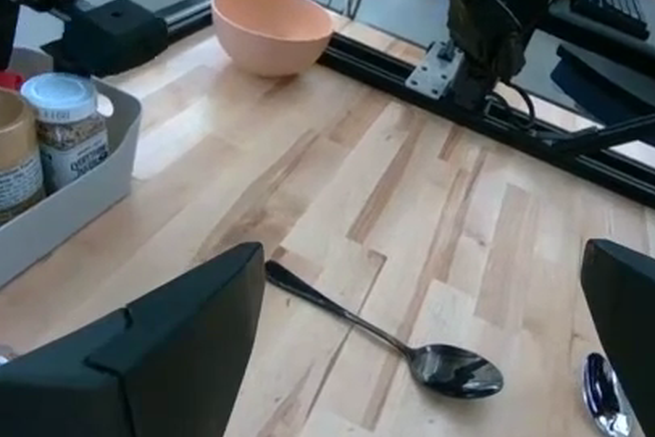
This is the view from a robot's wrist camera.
> Relative to the dark utensil located at (455, 373), is a rightward gripper move in the camera view a move toward or away from it?
toward
> Which answer, right or left, is the true side of the gripper where the dark utensil located at (455, 373) sits in the camera view?
right
